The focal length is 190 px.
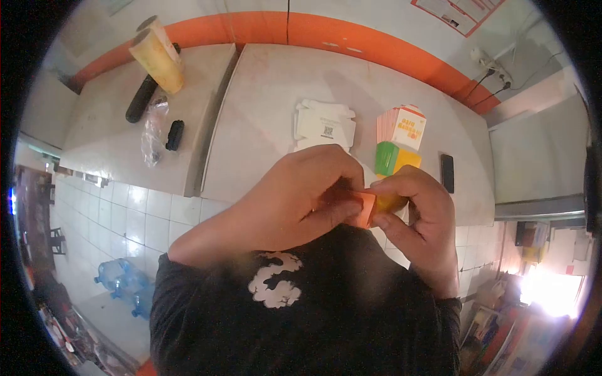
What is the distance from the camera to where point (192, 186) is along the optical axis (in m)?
0.59

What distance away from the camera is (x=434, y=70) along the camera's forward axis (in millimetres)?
691

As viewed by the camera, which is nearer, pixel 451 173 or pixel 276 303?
pixel 276 303

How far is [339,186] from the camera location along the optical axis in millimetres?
169

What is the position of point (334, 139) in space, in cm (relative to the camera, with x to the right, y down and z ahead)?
(8.8, -15.9, 60.0)

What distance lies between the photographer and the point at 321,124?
0.61 meters

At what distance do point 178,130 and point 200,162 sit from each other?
15.0cm

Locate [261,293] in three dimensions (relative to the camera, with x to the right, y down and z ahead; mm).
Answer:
(-49, 114, 184)

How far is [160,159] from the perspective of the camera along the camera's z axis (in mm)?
525

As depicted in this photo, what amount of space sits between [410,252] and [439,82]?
990 mm

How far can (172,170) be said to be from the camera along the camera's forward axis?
550 mm

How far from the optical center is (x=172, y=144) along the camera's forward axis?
21.43 inches

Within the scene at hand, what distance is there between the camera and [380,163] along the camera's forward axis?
1.902 ft

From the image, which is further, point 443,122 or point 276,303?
point 443,122

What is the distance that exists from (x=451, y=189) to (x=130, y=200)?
2.46 meters

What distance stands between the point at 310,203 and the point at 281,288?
10.5 centimetres

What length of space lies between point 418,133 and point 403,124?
6.2 cm

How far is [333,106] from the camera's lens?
0.62 metres

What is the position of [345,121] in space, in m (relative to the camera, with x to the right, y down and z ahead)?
(0.132, -0.230, 0.614)

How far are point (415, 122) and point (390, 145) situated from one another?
0.12 m
